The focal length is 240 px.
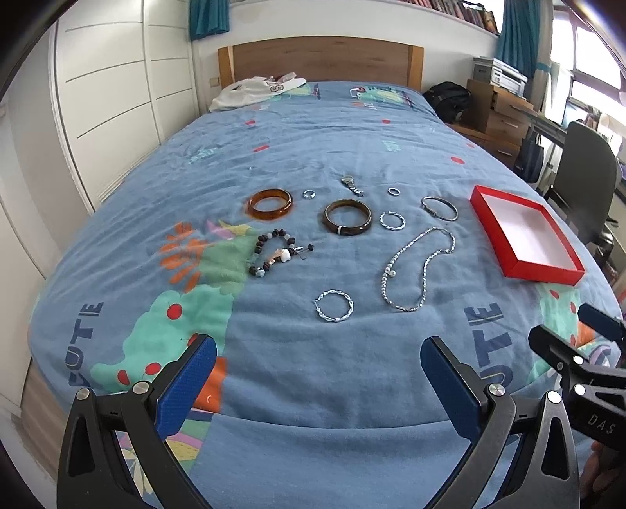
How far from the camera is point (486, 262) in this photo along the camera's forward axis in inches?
11.40

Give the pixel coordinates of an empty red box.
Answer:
[524, 233]

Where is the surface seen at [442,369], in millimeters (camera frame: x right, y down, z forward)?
(51, 42, 83)

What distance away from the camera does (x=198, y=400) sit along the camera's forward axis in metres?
0.185

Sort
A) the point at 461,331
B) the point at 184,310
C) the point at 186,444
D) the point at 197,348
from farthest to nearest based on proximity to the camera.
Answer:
1. the point at 184,310
2. the point at 461,331
3. the point at 186,444
4. the point at 197,348

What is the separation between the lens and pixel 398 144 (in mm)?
611

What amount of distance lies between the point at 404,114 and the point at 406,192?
86.6 cm

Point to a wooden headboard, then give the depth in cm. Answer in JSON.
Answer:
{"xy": [321, 59], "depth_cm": 128.0}

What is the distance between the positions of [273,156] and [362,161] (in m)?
0.206

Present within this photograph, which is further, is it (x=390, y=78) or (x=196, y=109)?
(x=196, y=109)

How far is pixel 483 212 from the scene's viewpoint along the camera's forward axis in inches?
13.46

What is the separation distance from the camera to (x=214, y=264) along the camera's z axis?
0.298m

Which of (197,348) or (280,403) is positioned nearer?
(197,348)

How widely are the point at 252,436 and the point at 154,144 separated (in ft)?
5.298

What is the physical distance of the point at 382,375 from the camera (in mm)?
204

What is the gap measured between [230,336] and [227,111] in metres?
1.360

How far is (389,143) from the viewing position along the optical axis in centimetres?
60.9

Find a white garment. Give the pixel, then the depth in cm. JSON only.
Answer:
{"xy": [258, 88], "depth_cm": 115.1}

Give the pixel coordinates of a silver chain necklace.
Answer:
(419,267)

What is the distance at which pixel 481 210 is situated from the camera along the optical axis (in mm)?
350

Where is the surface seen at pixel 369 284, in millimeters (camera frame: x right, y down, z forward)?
(60, 21, 277)

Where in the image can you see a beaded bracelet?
[279,253]

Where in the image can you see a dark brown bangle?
(347, 217)
